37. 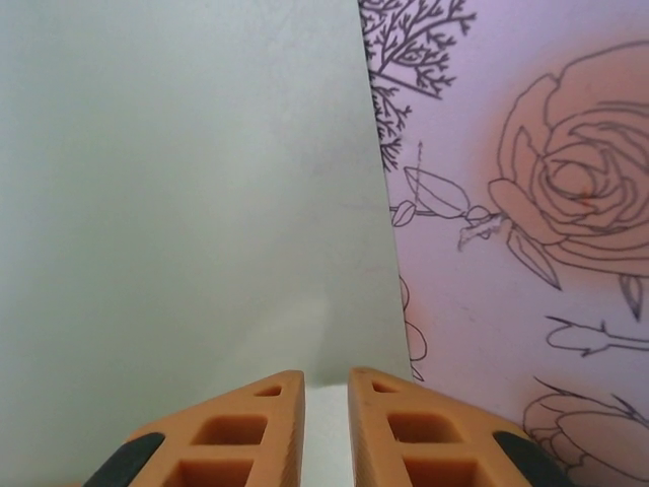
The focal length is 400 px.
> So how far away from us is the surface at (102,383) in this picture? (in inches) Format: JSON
{"estimate_in": 5.4}
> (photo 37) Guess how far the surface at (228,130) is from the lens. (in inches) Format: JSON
{"estimate_in": 3.5}
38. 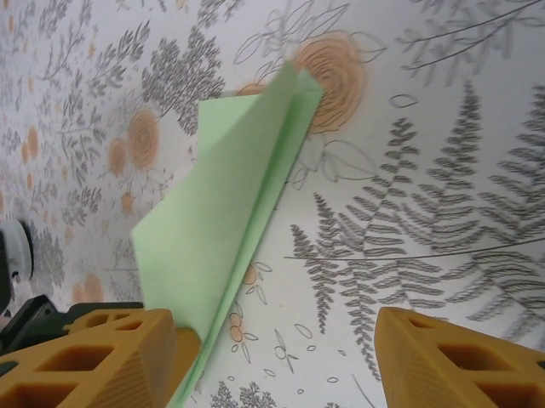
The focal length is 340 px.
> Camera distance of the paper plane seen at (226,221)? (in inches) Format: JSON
{"estimate_in": 5.9}
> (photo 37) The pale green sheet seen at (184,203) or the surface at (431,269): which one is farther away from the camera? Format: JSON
{"estimate": "pale green sheet seen at (184,203)"}
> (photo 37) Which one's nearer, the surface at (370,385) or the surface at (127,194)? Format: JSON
{"estimate": "surface at (370,385)"}
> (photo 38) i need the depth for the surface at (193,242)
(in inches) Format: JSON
{"estimate_in": 5.9}
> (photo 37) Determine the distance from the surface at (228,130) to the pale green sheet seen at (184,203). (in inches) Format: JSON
{"estimate_in": 1.0}
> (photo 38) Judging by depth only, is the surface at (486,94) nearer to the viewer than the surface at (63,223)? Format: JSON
{"estimate": true}
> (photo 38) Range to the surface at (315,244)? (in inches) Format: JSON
{"estimate_in": 5.8}
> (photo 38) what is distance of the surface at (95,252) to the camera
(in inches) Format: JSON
{"estimate_in": 11.9}
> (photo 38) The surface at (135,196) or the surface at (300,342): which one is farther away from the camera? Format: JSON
{"estimate": "surface at (135,196)"}
